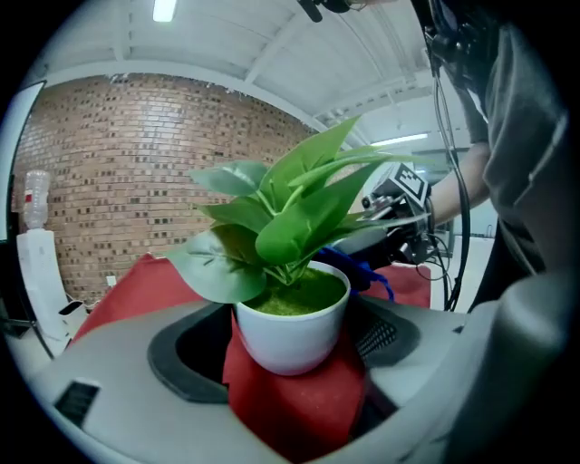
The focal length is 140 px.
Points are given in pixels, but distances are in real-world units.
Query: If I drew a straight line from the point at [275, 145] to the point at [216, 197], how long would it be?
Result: I get 1.29m.
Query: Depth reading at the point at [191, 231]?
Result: Estimated at 1.35m.
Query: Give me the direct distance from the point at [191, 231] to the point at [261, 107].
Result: approx 2.17m
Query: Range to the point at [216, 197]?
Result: 1.51m or so.
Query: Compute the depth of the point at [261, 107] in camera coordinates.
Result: Estimated at 1.81m.
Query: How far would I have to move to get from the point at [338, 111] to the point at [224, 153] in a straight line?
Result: Around 2.47m, point to point.
